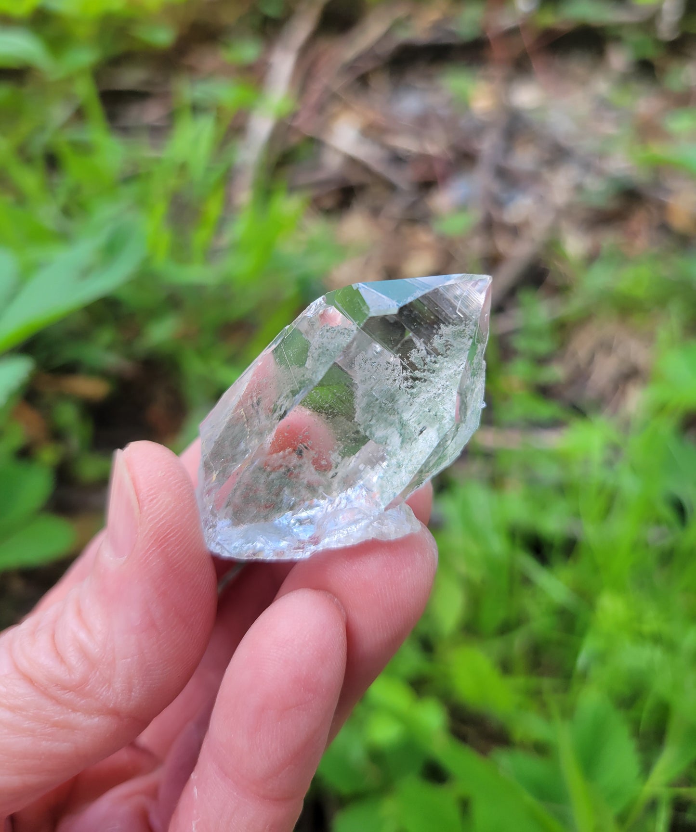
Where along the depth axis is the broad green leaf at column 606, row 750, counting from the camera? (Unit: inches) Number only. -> 15.0
